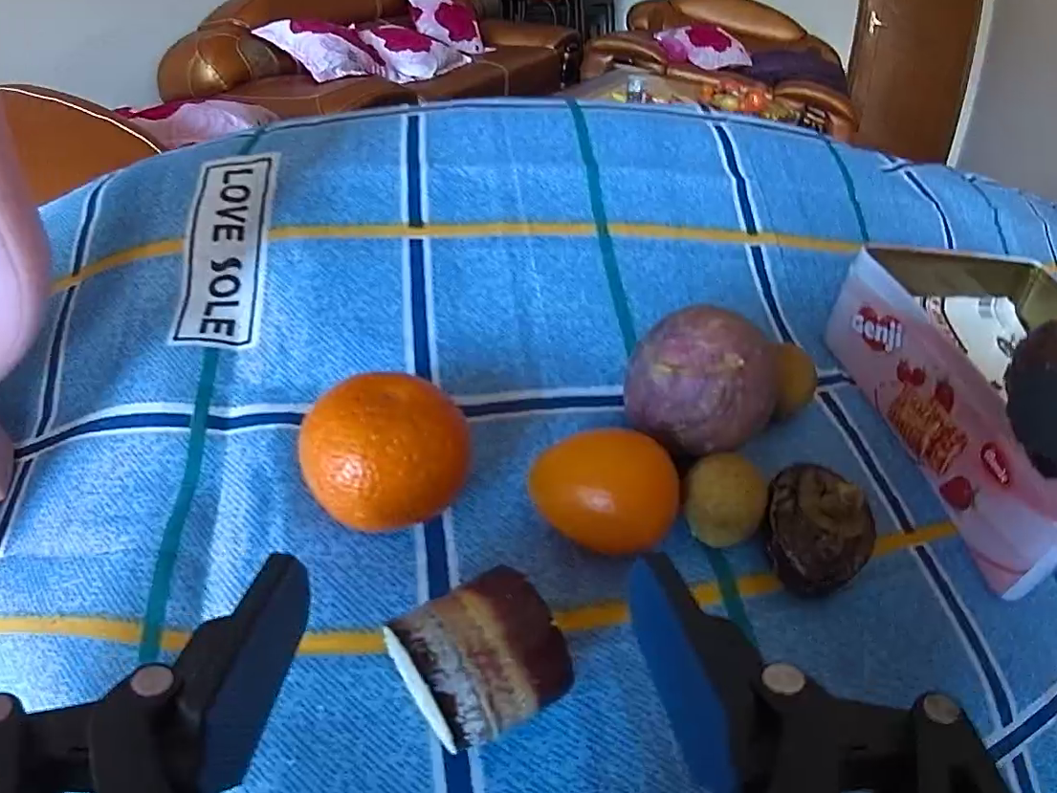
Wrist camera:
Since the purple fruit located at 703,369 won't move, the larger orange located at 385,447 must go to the right in the image to meet it.
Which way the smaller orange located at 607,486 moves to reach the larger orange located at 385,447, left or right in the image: left.
